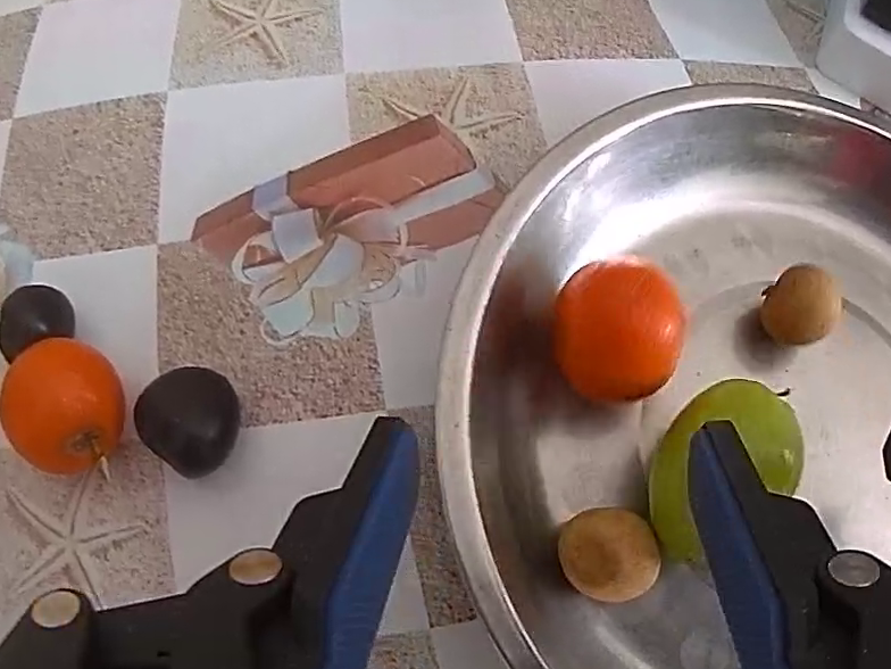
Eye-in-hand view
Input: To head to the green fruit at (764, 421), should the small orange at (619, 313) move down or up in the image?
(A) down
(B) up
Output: A
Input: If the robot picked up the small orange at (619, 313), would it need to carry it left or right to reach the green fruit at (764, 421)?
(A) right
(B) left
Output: A
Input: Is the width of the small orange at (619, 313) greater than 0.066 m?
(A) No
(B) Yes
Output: A
